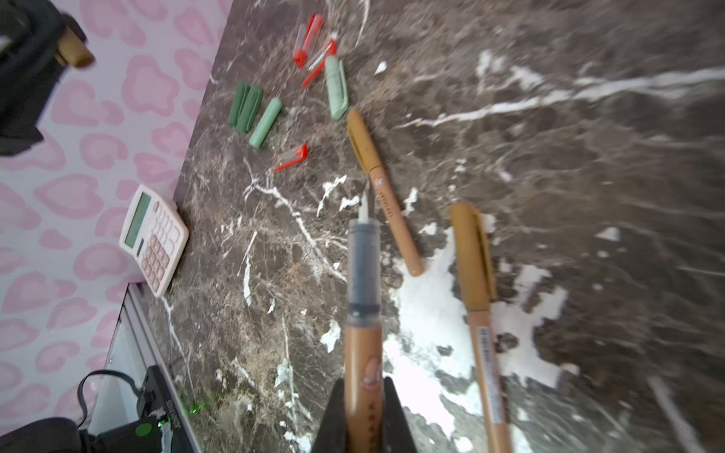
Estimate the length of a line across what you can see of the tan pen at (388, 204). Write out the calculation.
Actual span ≈ 13.5 cm
Opposite edges: (349, 113), (419, 274)
Apparent span = √((419 - 349)² + (274 - 113)²) = 176 px
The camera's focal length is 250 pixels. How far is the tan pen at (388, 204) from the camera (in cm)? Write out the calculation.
Distance from the camera = focal length × actual span / apparent span = 250 × 13.5 / 176 = 19.2 cm
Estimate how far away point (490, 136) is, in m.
0.158
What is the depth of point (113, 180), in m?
0.451
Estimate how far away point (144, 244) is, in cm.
42.5
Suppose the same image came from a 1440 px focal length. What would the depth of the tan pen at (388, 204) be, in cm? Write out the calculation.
Distance from the camera = focal length × actual span / apparent span = 1440 × 13.5 / 176 = 110.5 cm
